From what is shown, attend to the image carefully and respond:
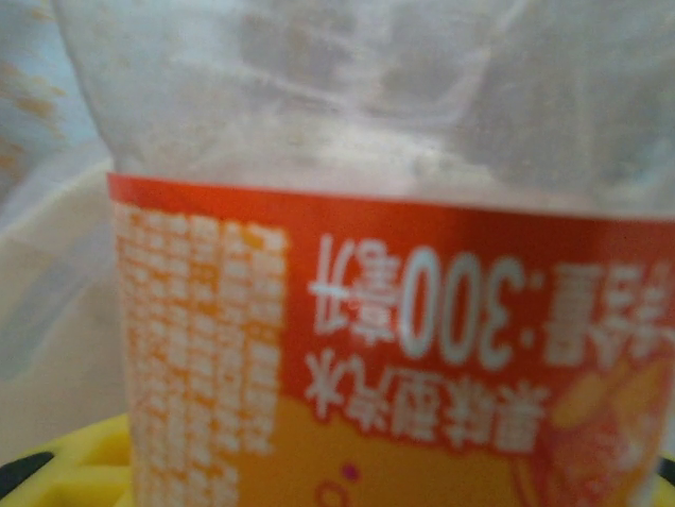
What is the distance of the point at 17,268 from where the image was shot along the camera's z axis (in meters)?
0.175

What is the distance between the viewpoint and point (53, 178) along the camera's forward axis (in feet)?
1.361

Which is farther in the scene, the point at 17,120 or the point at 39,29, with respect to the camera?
the point at 17,120

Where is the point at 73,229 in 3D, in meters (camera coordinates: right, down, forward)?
(-0.121, -0.011, 0.190)

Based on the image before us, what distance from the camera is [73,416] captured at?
21.2cm

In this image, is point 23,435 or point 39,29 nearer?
point 23,435

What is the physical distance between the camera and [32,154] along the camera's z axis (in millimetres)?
387

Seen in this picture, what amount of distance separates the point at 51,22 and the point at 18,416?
0.842ft

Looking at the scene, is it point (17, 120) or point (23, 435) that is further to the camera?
point (17, 120)

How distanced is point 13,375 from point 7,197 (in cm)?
35.3

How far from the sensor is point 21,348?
0.591 feet

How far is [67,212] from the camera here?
18.7 cm

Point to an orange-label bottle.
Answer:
(401,350)

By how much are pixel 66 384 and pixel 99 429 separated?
0.552ft

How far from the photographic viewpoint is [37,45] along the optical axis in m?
0.297

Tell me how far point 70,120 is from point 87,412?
26.0cm

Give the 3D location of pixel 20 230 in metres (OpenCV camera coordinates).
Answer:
(-0.135, -0.010, 0.176)

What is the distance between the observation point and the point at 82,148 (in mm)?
382
